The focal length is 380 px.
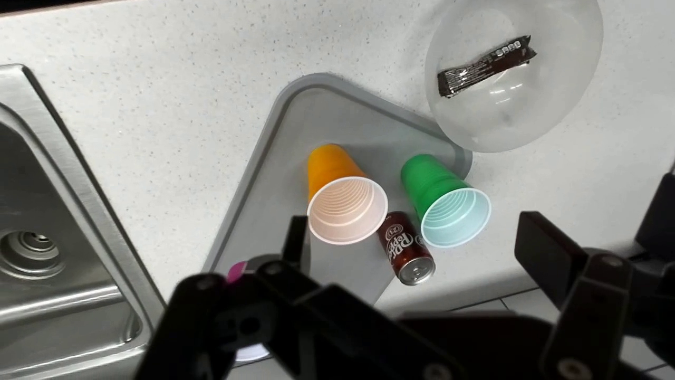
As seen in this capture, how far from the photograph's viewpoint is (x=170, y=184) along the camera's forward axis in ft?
1.63

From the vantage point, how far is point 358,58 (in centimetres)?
46.2

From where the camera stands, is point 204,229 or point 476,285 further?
point 476,285

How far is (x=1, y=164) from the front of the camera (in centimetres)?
56.4

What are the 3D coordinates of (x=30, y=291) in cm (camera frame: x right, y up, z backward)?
(-55.5, -18.8, -68.8)

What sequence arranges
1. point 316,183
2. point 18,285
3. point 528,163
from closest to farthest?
point 316,183, point 528,163, point 18,285

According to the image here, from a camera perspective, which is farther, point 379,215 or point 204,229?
point 204,229

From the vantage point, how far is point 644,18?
1.684ft

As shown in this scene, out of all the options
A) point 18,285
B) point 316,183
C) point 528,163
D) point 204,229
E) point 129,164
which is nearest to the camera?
point 316,183

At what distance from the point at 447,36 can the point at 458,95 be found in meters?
0.08

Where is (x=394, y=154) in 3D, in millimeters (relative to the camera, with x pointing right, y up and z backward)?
(76, 43, -544)

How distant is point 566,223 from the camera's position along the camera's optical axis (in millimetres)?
709

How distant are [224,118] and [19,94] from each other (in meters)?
0.21

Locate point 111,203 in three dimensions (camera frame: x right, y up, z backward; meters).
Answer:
(-0.295, -0.023, -0.493)

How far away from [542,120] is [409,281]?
273 mm

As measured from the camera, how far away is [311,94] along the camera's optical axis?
47.1 cm

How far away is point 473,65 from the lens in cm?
48.6

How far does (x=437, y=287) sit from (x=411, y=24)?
482 mm

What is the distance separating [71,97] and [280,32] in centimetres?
23.6

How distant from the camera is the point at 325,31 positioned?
43.7 cm

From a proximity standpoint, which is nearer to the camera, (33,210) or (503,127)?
(503,127)

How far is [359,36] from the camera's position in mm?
448

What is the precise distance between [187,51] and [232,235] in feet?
0.85
